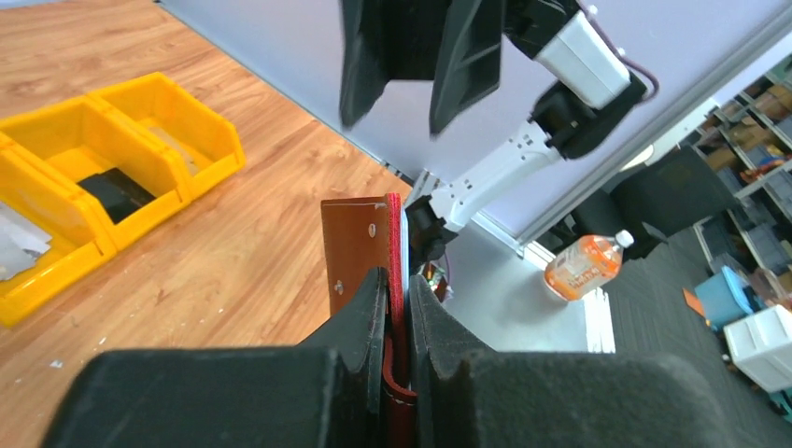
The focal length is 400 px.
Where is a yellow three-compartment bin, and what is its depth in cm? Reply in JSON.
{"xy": [135, 128], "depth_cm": 52.2}
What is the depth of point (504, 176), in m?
0.573
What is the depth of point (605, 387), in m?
0.032
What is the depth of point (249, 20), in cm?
87.6
